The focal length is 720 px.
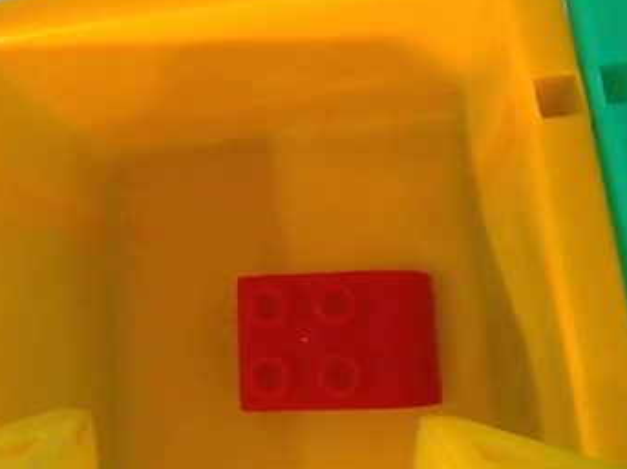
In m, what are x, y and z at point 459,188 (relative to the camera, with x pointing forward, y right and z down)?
(0.192, 0.038, -0.012)

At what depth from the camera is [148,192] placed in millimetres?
200

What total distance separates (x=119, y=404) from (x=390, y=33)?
0.390 ft

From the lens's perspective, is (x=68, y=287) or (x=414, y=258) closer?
(x=68, y=287)

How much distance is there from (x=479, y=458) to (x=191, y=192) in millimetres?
134

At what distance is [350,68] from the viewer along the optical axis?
6.08 inches

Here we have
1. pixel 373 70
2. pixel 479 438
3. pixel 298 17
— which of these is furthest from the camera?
pixel 373 70

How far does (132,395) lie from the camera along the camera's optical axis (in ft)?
0.628

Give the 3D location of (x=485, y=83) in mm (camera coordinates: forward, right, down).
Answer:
(149, 35, -31)

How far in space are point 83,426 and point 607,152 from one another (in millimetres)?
87

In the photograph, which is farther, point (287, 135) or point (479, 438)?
point (287, 135)

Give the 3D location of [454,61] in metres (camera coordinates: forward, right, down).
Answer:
(0.155, 0.030, -0.038)

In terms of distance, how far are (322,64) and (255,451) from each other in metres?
0.099

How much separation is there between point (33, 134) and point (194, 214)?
0.185 feet

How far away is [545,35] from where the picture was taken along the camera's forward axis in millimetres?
120

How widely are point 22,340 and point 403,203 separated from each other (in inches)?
3.97

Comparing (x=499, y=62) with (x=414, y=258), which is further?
(x=414, y=258)

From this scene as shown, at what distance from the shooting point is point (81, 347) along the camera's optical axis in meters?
0.173

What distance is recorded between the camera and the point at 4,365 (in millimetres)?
137

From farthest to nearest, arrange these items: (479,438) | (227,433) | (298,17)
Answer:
(227,433) → (298,17) → (479,438)

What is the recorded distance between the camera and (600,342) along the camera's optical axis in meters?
0.112

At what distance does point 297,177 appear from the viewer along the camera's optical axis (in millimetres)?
197

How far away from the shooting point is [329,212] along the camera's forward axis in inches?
7.68
